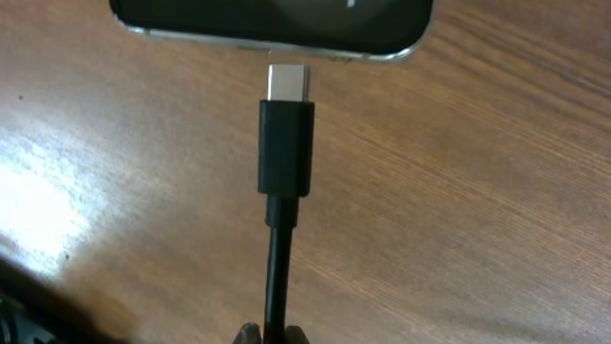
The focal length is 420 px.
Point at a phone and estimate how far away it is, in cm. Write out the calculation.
Position in the image: (343, 7)
Opposite edges: (112, 8), (431, 8)
Size in pixels = 431 − 112 = 319 px
Physical size ≈ 6.9 cm
Depth = focal length × physical size ÷ size in pixels = 420 × 6.9 ÷ 319 = 9.1 cm
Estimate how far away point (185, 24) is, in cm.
9.2
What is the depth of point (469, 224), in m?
0.29
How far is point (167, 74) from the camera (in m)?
0.34
